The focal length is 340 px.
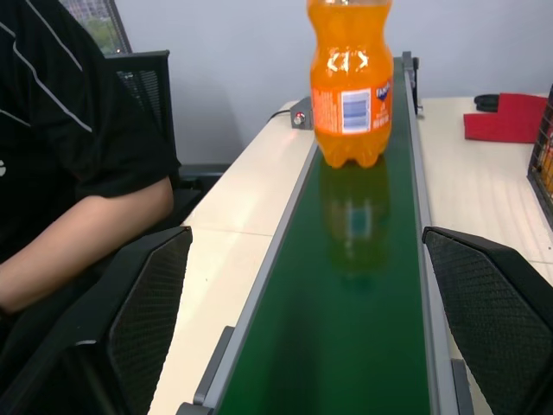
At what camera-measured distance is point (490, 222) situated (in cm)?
31.4

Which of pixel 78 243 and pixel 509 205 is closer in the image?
pixel 509 205

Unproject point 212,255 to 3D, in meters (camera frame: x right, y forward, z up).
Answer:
(-0.065, 0.348, -0.048)

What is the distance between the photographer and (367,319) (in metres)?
0.161

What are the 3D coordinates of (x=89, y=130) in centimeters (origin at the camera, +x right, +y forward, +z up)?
(-22.8, 41.4, 9.4)

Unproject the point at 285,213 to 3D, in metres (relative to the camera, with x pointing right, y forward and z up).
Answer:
(0.007, 0.248, -0.004)

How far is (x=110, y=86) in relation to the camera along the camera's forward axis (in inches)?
16.81

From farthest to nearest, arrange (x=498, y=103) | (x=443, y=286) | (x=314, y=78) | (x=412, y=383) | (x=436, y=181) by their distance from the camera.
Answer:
(x=498, y=103), (x=436, y=181), (x=314, y=78), (x=412, y=383), (x=443, y=286)

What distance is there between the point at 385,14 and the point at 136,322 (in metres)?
0.266

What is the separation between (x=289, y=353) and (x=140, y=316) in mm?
103

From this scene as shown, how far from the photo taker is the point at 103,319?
5.8 centimetres

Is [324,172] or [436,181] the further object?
[436,181]

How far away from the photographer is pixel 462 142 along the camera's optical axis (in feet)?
1.465

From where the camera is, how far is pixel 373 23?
244mm

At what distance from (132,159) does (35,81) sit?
0.430 ft

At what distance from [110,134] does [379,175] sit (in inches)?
13.27

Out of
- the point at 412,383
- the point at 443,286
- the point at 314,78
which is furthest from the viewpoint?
the point at 314,78

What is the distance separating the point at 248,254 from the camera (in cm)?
33.6

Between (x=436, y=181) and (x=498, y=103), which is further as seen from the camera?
(x=498, y=103)

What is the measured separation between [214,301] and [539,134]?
1.148 ft

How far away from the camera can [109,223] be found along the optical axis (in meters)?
0.442

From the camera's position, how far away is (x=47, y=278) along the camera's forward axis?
0.424 meters

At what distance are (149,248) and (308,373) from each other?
10.0 centimetres
